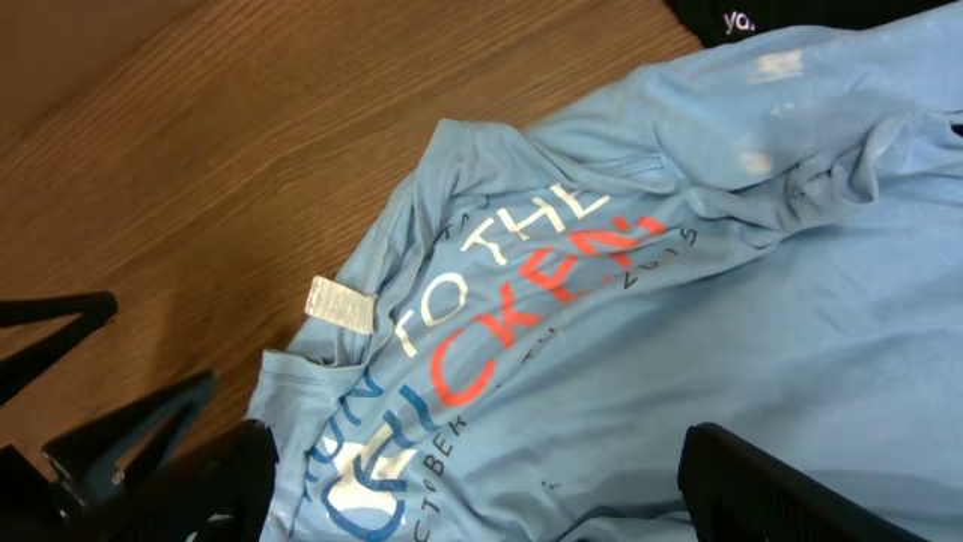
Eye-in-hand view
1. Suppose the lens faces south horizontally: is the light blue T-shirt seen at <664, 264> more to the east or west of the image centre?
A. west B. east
A
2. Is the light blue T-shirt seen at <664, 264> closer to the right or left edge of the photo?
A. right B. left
A
